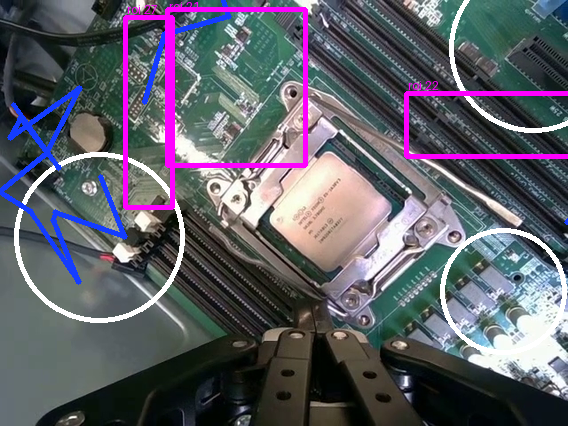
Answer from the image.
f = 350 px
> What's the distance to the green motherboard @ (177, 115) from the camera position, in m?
0.165m
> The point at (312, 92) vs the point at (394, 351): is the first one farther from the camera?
yes
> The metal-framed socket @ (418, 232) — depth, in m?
0.147m
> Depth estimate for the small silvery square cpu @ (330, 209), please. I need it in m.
0.151m
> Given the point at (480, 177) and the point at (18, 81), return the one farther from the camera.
the point at (18, 81)
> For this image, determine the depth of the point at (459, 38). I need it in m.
0.136m
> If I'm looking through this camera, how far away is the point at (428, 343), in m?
0.157m
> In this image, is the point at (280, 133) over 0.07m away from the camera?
yes
